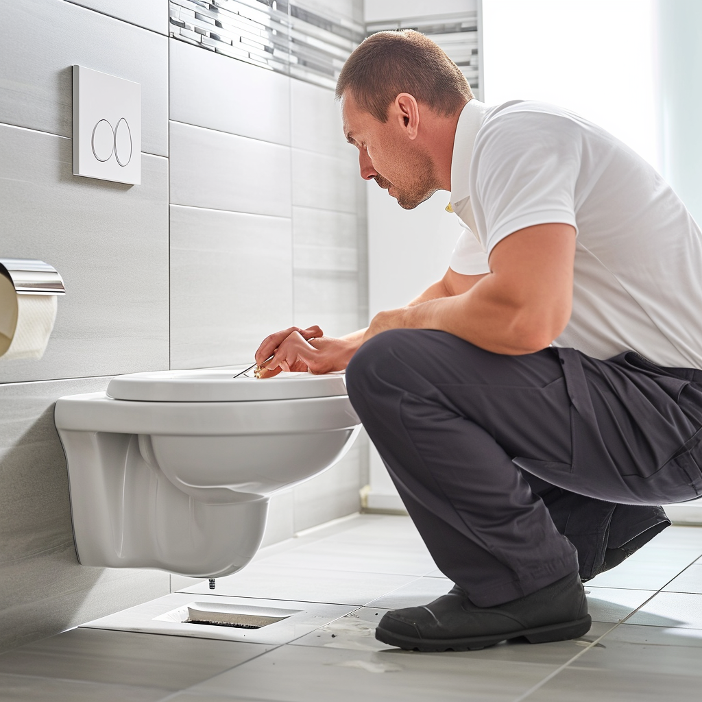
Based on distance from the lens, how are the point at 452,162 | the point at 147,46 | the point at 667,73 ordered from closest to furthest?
the point at 452,162 → the point at 147,46 → the point at 667,73

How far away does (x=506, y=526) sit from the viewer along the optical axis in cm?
135

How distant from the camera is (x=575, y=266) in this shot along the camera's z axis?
1454 millimetres

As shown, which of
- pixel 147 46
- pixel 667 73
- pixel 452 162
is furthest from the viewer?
pixel 667 73

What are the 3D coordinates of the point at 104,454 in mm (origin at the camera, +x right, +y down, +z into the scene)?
(-427, 180, 1612)

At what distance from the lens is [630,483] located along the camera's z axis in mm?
1404

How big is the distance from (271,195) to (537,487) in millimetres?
1044

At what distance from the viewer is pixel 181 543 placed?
1667 millimetres

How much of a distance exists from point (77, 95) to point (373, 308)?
4.40 feet

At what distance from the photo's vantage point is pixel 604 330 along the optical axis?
4.80ft

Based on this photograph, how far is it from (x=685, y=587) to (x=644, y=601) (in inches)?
6.5

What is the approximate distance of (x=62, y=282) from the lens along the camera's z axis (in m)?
1.41

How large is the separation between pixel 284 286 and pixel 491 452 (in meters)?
1.12

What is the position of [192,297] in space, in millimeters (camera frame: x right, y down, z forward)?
(-340, -114, 1991)

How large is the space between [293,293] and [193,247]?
18.1 inches

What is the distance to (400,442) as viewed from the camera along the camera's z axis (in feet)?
4.49

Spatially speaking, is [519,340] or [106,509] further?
[106,509]

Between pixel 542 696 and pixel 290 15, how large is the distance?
1864 millimetres

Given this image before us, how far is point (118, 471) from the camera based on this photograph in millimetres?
1646

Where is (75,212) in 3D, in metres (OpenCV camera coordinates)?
(-0.49, -0.25, 1.66)

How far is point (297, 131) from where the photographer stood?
246 cm

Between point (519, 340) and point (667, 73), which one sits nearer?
point (519, 340)

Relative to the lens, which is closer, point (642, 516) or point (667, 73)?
point (642, 516)
